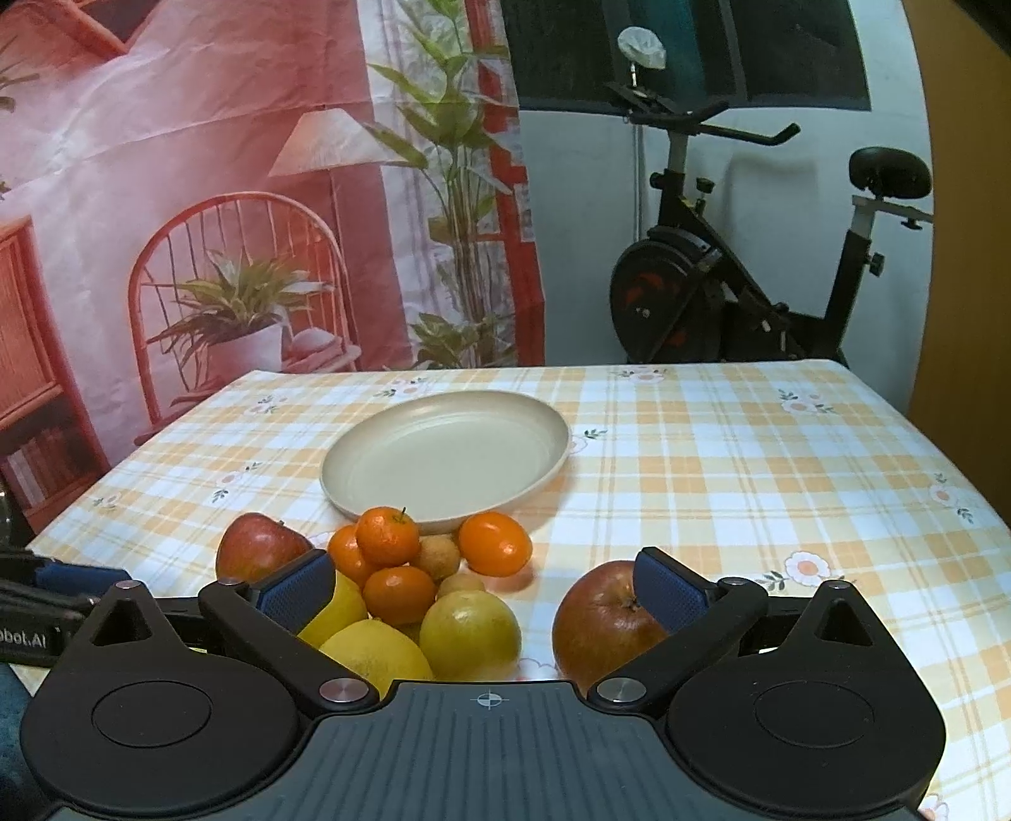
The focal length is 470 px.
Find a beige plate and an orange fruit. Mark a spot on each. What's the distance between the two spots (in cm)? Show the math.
Beige plate: at (458, 454), depth ≈ 39.0 cm
Orange fruit: at (496, 545), depth ≈ 25.6 cm
Offset in the image plane ≈ 5.5 cm
Depth offset = 39.0 - 25.6 = 13.4 cm
Total distance = √(offset in the image plane² + depth offset²) = √(5.5² + 13.4²) = 14.5 cm
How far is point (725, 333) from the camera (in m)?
1.196
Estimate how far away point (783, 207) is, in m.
1.067
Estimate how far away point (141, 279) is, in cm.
57.8
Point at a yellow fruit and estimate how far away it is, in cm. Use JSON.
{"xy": [468, 640], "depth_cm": 18.5}
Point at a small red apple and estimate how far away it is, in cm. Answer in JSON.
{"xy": [601, 628], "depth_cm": 16.5}
